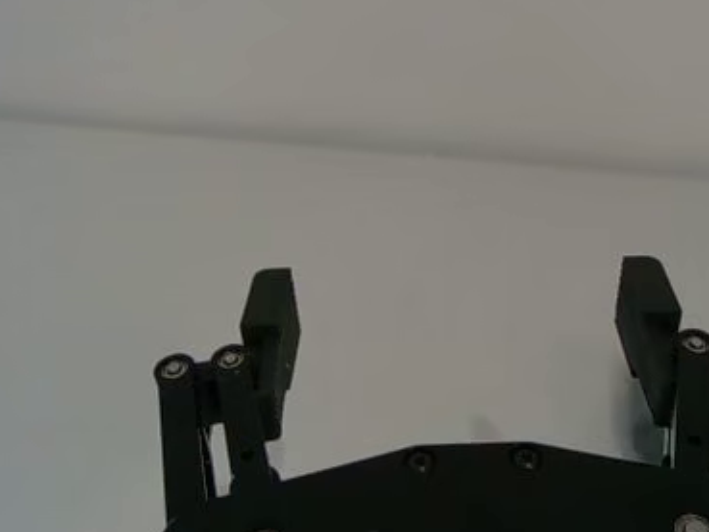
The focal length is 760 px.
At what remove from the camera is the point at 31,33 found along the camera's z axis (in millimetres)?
443

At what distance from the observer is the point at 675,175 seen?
388 millimetres

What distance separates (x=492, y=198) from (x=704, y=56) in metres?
0.127

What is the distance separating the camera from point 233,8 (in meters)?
0.398

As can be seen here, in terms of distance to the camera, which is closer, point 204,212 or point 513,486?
point 513,486

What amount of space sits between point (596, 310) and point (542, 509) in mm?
222

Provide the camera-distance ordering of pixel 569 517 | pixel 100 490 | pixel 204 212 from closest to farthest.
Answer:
1. pixel 569 517
2. pixel 100 490
3. pixel 204 212

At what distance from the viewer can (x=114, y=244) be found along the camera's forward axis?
1.276ft

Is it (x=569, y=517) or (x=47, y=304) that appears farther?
(x=47, y=304)

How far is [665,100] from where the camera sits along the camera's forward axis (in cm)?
37.1

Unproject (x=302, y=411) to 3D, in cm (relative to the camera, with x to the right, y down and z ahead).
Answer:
(-1.9, 5.5, 29.8)

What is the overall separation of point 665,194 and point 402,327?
0.527 ft

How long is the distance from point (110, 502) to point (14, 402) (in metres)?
0.068

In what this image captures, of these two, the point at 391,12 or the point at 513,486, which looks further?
the point at 391,12

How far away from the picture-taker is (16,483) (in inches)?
11.60

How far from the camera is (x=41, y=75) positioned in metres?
0.460

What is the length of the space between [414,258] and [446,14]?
128 millimetres

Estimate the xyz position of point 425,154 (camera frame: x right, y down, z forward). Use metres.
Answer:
(0.041, -0.064, 0.431)

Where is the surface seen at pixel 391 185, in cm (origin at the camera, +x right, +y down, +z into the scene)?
(2.0, -4.4, 40.7)

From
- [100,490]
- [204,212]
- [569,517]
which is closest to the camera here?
[569,517]

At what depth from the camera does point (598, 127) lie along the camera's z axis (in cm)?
39.3

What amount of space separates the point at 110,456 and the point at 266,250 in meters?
0.117

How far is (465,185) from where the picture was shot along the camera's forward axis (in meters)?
0.400
